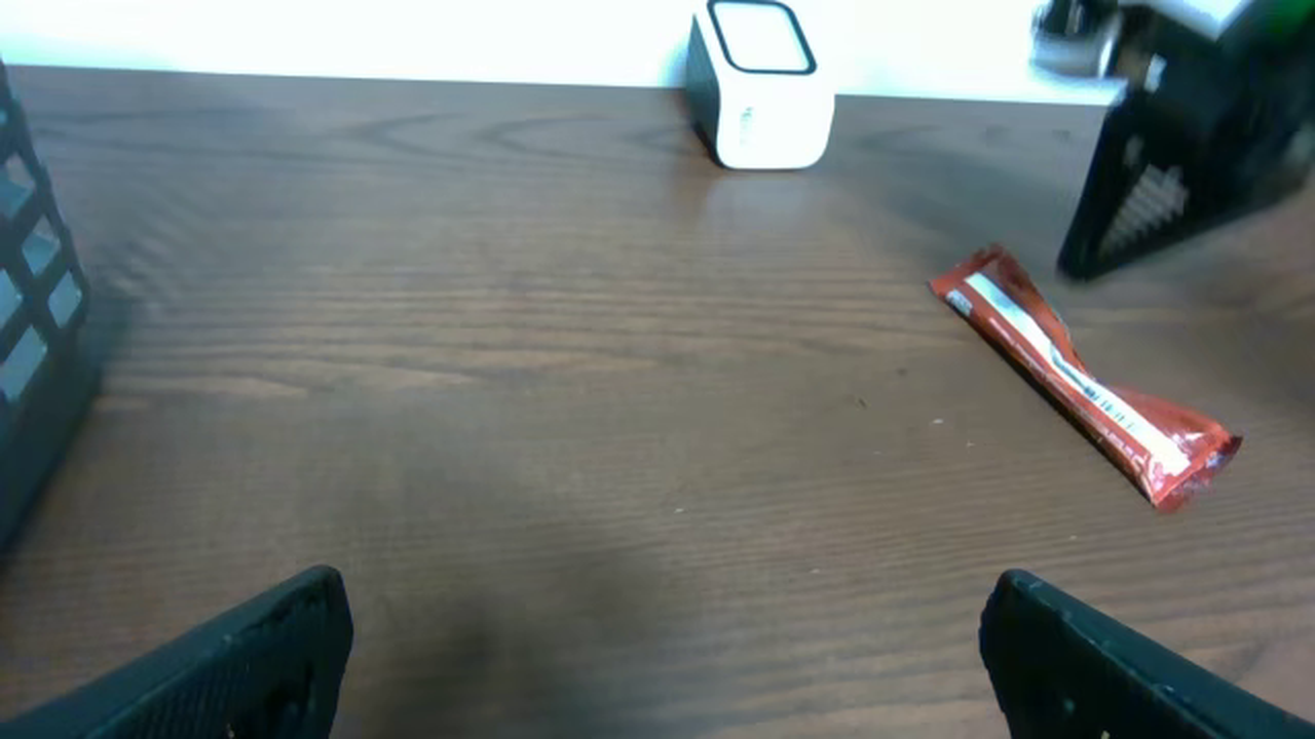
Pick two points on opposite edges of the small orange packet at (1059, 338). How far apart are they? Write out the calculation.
Actual span: about 16.6 cm
Endpoints: (974, 255), (1207, 481)
Span in the image = sqrt((1207 - 974)^2 + (481 - 255)^2) = 325 px
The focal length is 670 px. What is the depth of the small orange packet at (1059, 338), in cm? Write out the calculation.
Depth = focal length * actual span / span in the image = 670 * 16.6 / 325 = 34.2 cm
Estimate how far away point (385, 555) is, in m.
0.240
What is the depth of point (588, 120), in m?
0.523
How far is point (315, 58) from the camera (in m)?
0.513
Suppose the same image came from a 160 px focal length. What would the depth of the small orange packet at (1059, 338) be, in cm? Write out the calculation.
Depth = focal length * actual span / span in the image = 160 * 16.6 / 325 = 8.2 cm
